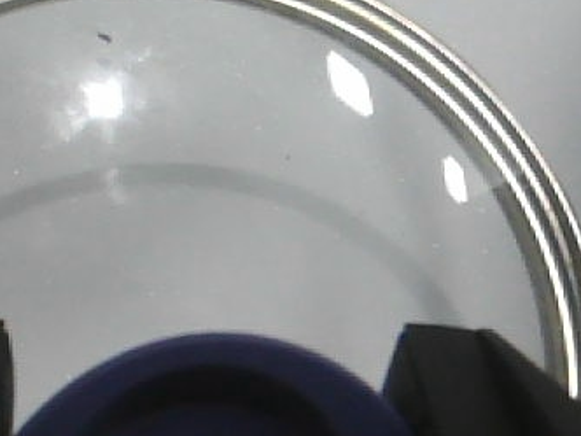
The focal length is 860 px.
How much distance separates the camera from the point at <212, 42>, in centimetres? 20 centimetres
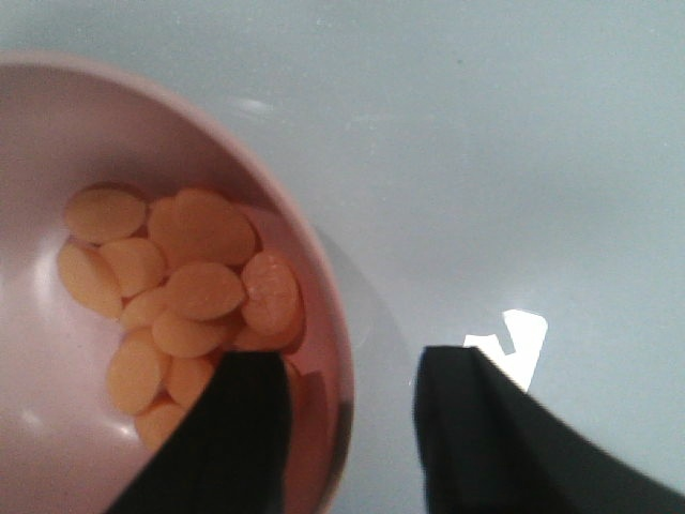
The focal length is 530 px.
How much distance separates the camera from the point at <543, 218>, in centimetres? 16 centimetres
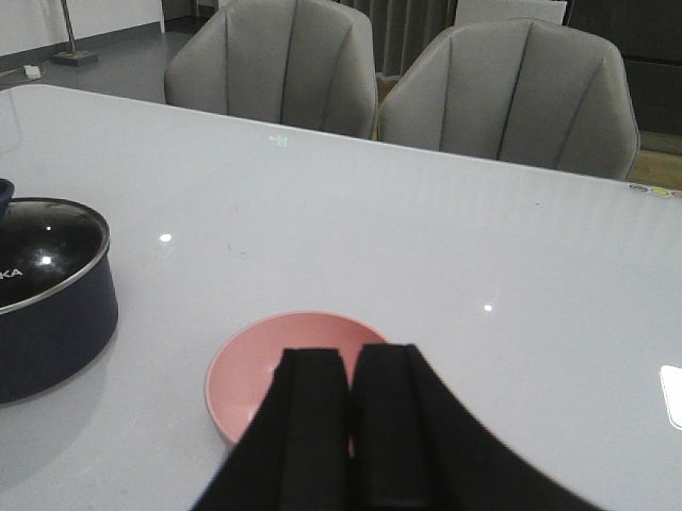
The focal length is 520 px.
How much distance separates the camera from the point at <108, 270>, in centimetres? 43 centimetres
